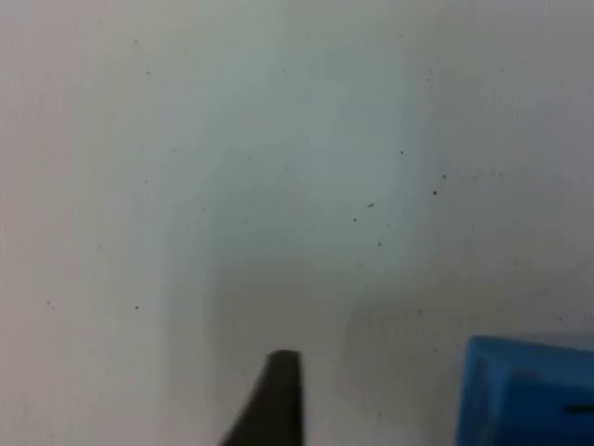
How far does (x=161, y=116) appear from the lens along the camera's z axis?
153 mm

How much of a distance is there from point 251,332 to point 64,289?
53 mm

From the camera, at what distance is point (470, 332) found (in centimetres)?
13.5

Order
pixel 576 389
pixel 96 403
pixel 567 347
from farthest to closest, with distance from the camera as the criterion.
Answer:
pixel 96 403 → pixel 567 347 → pixel 576 389

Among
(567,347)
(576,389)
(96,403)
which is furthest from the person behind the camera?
(96,403)

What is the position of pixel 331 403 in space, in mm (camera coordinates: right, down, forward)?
(9, 41, 140)

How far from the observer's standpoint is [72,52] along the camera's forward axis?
0.159m

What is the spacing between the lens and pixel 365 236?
141 mm

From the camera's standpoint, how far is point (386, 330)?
0.455 ft

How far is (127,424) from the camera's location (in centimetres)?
14.9

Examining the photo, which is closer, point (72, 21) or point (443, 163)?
point (443, 163)

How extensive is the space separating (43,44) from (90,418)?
0.105 m

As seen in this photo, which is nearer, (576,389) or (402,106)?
(576,389)

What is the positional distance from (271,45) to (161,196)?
0.049m

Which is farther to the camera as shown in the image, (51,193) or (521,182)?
(51,193)

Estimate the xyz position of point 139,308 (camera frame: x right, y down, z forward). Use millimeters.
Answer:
(-42, 19, 151)

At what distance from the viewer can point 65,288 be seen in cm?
15.5

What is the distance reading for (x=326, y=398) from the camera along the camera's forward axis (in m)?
0.140

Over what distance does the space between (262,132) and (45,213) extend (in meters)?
0.065

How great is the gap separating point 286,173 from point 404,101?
0.034 m

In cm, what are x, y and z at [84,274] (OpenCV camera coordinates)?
(-5.7, 1.0, 15.4)

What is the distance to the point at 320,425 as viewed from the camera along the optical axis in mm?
140

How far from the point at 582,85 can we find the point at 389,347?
7.7 cm
